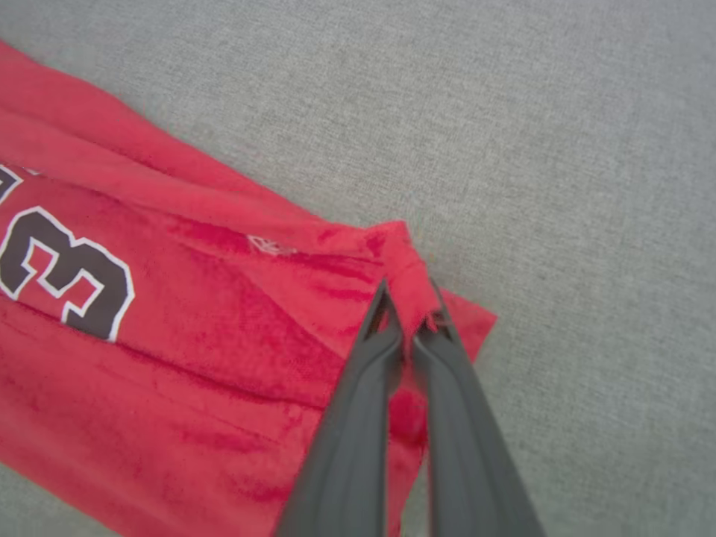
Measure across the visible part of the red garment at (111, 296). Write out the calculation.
Actual size ≈ 16.3 cm
Opposite edges: (26, 475), (185, 145)
Apparent size = √((185 - 26)² + (475 - 145)²) = 366 px
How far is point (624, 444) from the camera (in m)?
0.147
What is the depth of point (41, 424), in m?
0.148
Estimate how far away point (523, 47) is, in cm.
20.1
